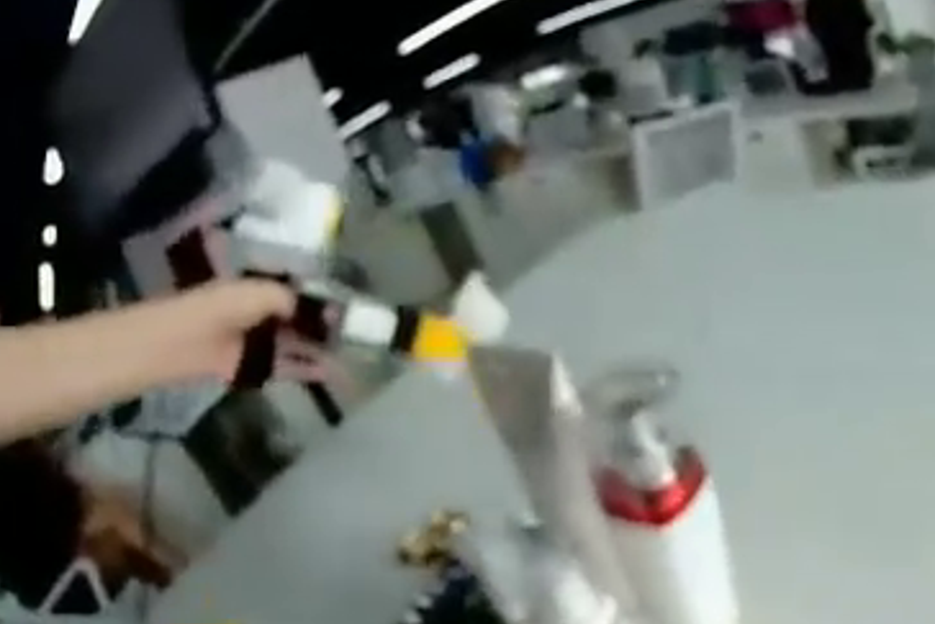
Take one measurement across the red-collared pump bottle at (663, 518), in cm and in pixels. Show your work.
Actual size ≈ 4.5 cm
Edge pixels: (613, 535), (719, 501)
Size in pixels = √((719 - 613)² + (535 - 501)²) = 111 px
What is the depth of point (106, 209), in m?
0.665
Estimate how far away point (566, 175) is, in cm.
252.9
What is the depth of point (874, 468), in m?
0.316
